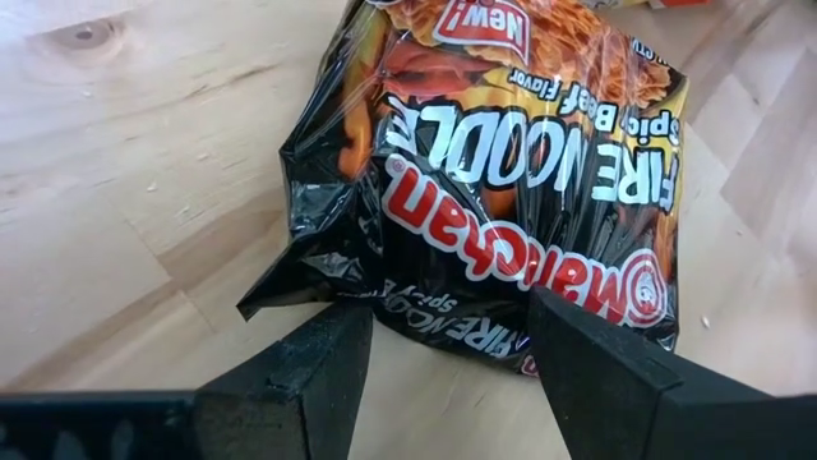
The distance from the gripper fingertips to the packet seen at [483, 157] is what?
4.1 centimetres

